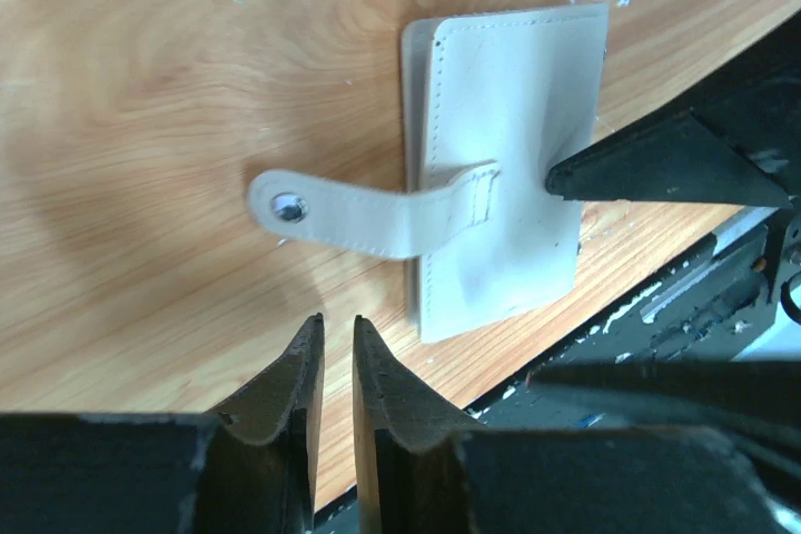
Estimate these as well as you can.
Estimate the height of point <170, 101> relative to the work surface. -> about 0.000 meters
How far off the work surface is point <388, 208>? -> about 0.025 meters
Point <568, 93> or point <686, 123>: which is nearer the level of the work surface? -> point <568, 93>
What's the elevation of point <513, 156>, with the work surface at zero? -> about 0.016 meters
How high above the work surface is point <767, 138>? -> about 0.065 meters
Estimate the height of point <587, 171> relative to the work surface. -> about 0.029 meters
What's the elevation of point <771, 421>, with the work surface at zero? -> about 0.104 meters
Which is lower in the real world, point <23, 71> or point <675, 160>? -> point <23, 71>
